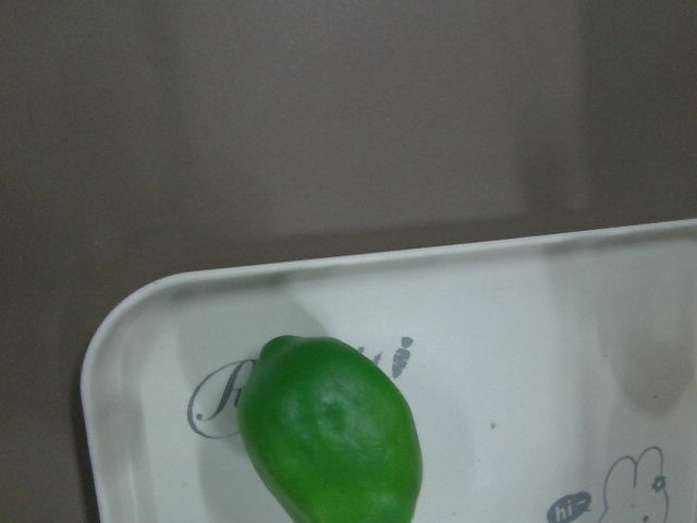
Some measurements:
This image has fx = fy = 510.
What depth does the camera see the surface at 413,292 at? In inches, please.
8.0
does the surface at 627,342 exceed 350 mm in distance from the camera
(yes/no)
No
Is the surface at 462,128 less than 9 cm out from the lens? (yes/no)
No
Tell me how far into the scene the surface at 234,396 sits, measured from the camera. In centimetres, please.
18.2
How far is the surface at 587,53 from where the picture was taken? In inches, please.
8.7
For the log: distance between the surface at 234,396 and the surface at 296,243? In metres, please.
0.059
